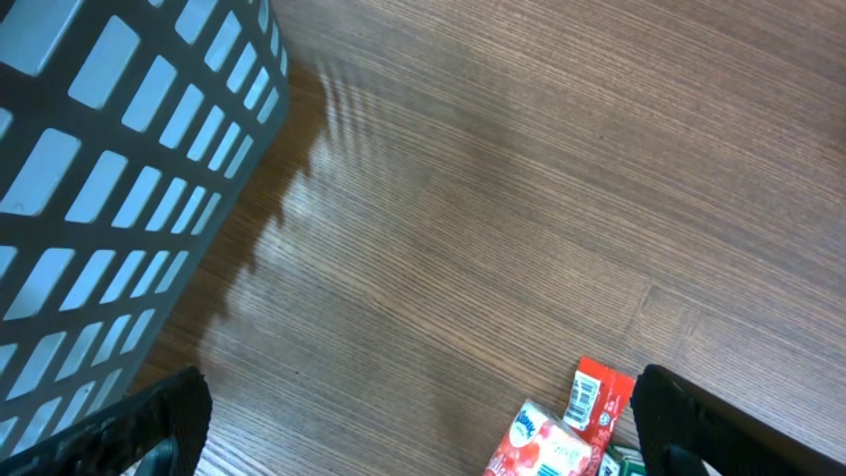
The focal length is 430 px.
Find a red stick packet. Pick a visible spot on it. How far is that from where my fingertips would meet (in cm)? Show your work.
Where the fingertips would meet: pixel (419, 391), depth ≈ 9.5 cm
Red stick packet: pixel (603, 388), depth ≈ 27.1 cm
Forward = object depth - fingertip depth = 27.1 - 9.5 = 17.6 cm
Right of the fingertips ≈ 11.5 cm
Down from the fingertips ≈ 6.1 cm
Distance = √(forward² + right² + down²) = √(17.6² + 11.5² + 6.1²) = 21.9 cm
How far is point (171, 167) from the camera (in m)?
0.18
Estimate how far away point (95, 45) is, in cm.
11.7
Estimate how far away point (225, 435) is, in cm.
27.5
